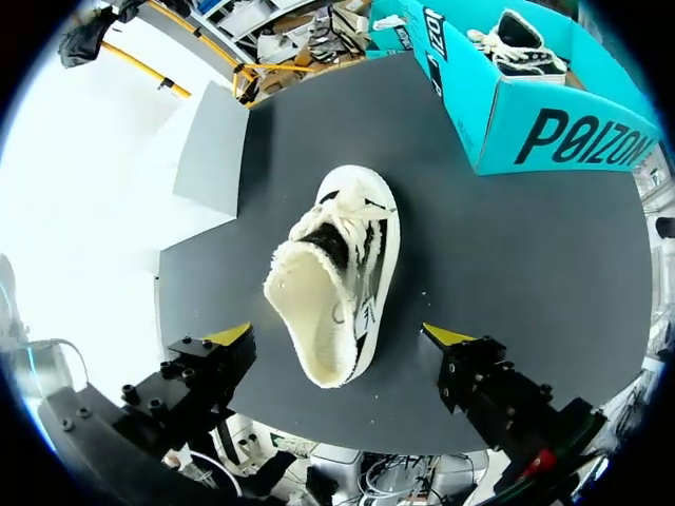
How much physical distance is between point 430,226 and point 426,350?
0.595ft

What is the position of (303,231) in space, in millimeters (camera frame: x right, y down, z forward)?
(-34, -19, 207)

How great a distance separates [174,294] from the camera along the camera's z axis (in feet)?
1.461

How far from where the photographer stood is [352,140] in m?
0.303

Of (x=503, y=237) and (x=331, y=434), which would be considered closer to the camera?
(x=503, y=237)

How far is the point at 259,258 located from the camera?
33.7 cm

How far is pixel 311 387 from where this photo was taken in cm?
27.2

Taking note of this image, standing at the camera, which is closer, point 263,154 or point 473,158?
point 473,158

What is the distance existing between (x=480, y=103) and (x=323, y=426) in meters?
0.437

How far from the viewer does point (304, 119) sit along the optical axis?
0.349 meters

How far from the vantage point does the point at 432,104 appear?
0.260m

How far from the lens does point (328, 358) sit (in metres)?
0.242

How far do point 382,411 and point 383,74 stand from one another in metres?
0.534

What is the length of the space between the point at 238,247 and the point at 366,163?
252 millimetres

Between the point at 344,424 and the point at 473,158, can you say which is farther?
the point at 344,424

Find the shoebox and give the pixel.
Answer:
(548, 133)

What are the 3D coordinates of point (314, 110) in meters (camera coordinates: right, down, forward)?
(-0.044, -0.257, 0.344)

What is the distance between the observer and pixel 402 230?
0.847 ft
